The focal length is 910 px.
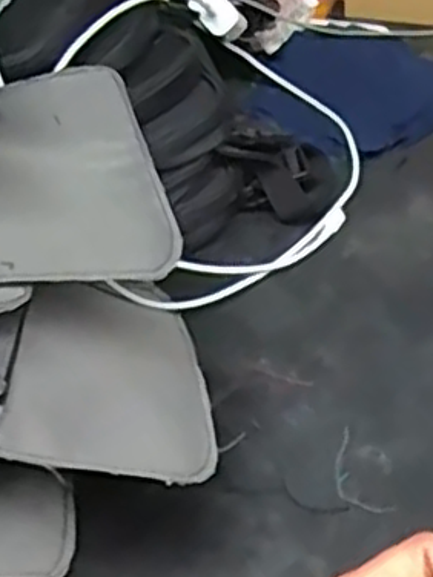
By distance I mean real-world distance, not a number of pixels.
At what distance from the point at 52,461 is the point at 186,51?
365 mm

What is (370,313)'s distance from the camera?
0.608 m

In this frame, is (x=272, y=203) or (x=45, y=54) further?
(x=272, y=203)

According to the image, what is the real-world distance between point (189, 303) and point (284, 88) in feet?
0.922

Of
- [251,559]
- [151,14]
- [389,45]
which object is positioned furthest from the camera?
[389,45]

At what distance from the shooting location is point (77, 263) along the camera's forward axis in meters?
0.457

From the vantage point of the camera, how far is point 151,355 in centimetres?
53.3

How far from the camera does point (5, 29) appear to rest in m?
0.663

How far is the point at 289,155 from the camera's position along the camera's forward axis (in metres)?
0.693

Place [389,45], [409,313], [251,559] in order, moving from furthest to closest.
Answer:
[389,45], [409,313], [251,559]

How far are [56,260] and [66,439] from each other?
8.8 cm

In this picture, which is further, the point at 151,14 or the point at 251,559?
the point at 151,14

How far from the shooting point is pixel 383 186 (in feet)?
2.309

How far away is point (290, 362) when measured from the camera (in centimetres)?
58.8

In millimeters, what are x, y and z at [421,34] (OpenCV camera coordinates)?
(197, -244, 849)

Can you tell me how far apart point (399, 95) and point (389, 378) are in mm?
313

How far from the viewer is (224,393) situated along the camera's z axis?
579 mm

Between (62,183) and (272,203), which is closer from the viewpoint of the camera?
(62,183)

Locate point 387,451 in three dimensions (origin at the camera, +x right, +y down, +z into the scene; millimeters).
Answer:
(101, 97, 537)

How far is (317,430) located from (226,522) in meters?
0.081

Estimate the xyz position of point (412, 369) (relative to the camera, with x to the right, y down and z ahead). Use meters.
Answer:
(0.123, 0.051, 0.568)

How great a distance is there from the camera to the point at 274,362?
1.941 feet

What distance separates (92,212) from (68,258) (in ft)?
0.136
